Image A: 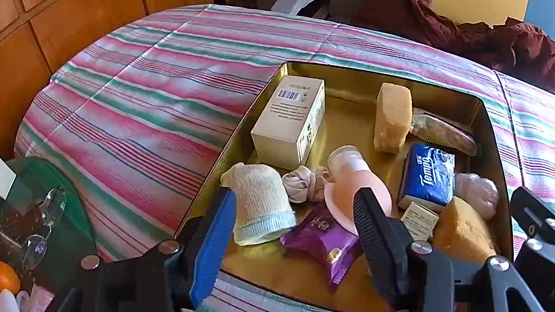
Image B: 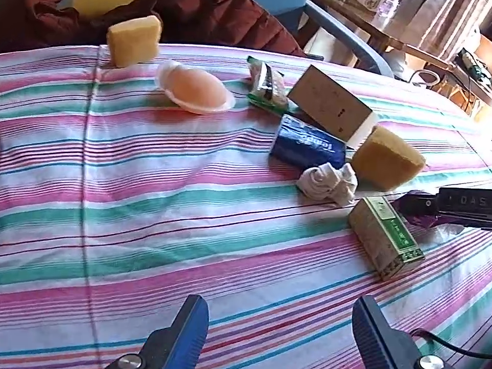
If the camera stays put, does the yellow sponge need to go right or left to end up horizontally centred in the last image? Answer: left
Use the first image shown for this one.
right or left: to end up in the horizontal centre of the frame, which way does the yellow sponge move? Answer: left
